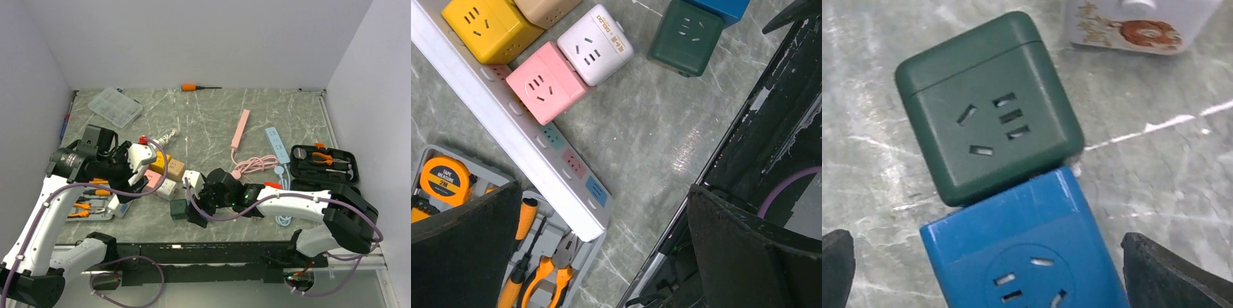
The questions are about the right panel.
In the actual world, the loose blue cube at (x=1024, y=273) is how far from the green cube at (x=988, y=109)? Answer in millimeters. 58 millimeters
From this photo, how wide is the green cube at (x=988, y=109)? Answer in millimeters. 55 millimeters
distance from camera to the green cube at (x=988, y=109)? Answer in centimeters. 16.1 centimeters
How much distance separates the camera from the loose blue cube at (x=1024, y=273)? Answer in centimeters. 15.5 centimeters
